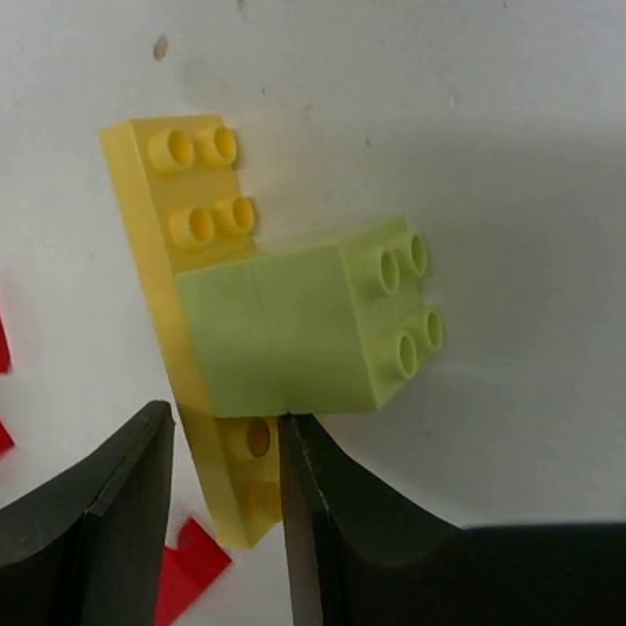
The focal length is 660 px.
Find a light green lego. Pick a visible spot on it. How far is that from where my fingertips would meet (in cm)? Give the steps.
Where the fingertips would meet: pixel (224, 413), depth: about 14.9 cm
Light green lego: pixel (332, 327), depth: about 11.7 cm
Ahead = object depth - fingertip depth = 11.7 - 14.9 = -3.2 cm
Right of the fingertips: about 2.0 cm
Down from the fingertips: about -1.9 cm
Distance = sqrt(ahead^2 + right^2 + down^2) = sqrt((-3.2)^2 + 2.0^2 + (-1.9)^2) = 4.2 cm
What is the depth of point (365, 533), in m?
0.07
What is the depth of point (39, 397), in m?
0.22
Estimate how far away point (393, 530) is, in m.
0.08
